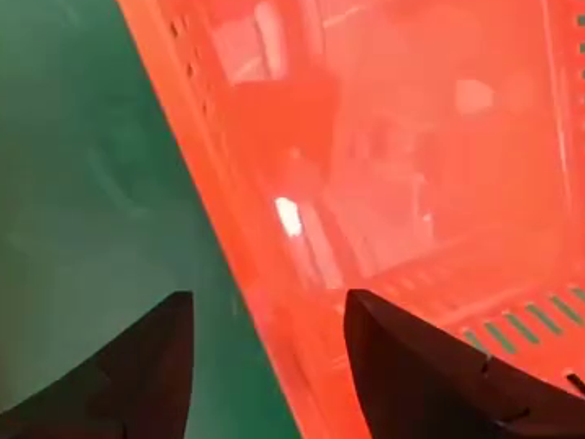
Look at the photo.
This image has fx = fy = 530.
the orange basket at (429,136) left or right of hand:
right
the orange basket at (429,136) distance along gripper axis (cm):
4.4
